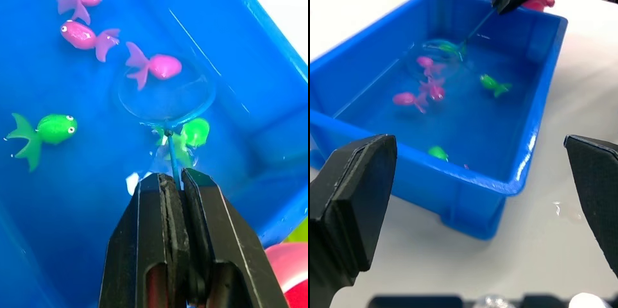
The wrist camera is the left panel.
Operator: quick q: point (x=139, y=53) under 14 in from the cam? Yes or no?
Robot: Yes.
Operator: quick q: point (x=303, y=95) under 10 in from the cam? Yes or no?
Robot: Yes.
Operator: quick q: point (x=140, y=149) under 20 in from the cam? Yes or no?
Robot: Yes.
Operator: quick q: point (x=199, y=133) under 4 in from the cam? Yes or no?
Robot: No.
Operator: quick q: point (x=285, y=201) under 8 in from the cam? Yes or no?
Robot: Yes.
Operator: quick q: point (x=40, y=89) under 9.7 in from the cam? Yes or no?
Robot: Yes.
